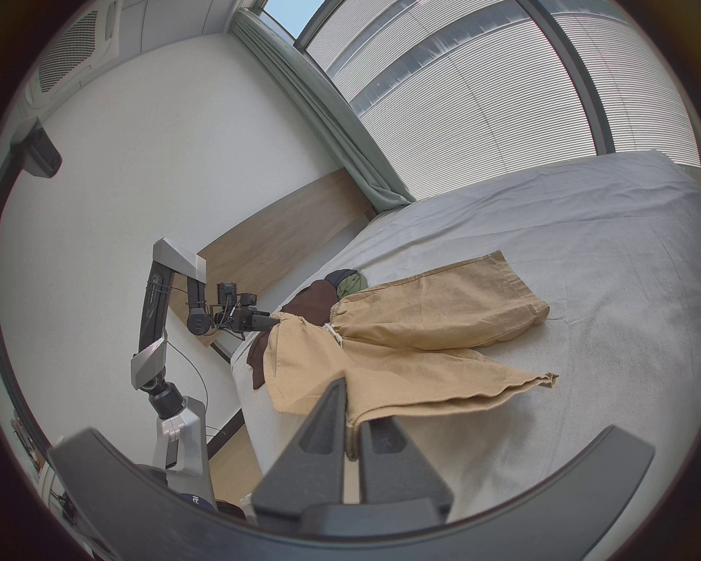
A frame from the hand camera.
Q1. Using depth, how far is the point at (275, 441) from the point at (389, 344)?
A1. Approximately 30.8 cm.

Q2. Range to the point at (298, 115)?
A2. Approximately 115.3 cm.

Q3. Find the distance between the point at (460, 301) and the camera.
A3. Approximately 32.2 cm.

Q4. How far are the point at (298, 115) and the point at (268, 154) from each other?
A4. Approximately 48.3 cm.

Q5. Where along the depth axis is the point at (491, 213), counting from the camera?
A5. Approximately 52.5 cm.

